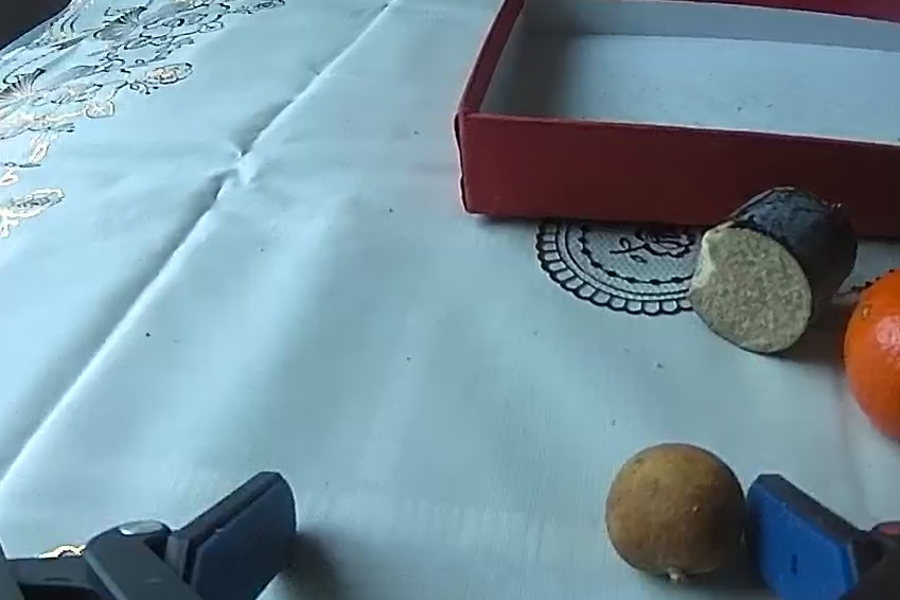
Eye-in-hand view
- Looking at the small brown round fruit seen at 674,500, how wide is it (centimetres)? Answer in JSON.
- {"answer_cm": 2.6}
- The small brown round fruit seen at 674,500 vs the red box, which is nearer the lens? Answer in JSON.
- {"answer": "small brown round fruit"}
